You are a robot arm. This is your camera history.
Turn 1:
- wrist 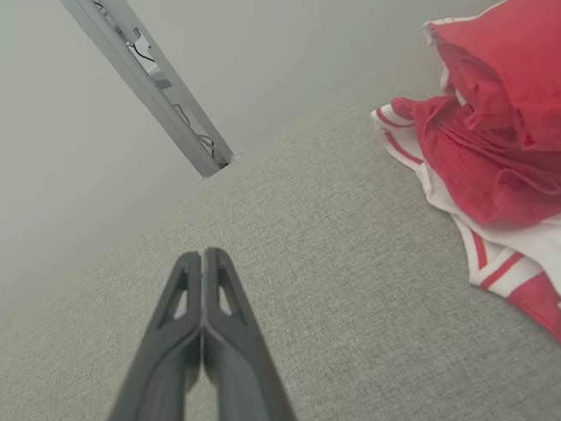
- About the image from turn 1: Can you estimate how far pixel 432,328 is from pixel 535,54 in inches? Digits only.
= 4.9
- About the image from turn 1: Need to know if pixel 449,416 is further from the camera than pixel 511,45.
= no
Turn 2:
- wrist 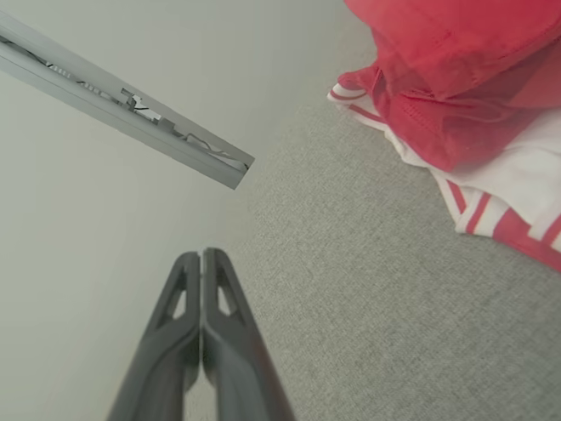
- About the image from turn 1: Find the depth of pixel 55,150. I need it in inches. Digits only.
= 22.1
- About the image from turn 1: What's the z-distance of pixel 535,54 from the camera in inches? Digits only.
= 7.6
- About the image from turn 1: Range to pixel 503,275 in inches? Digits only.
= 7.7
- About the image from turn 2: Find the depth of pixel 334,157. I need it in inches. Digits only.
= 12.1
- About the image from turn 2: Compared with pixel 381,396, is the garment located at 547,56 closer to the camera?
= yes
